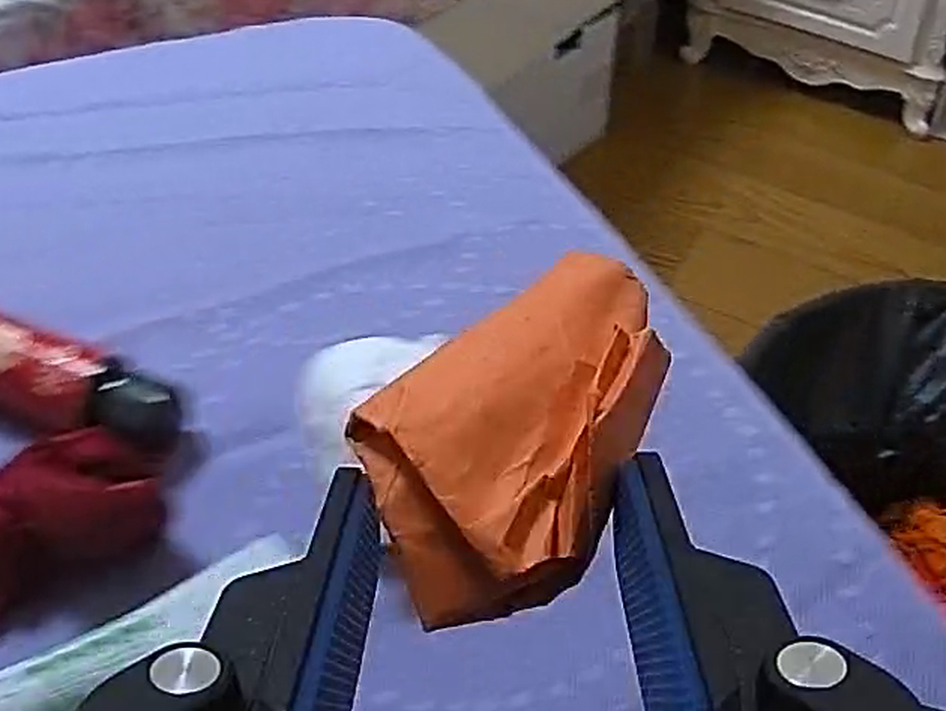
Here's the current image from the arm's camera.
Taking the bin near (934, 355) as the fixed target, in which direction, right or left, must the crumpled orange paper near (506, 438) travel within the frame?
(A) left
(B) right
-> (B)
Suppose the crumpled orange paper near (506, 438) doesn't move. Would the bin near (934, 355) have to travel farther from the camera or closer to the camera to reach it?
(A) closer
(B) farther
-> (A)
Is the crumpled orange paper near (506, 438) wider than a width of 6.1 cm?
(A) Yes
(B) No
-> (B)
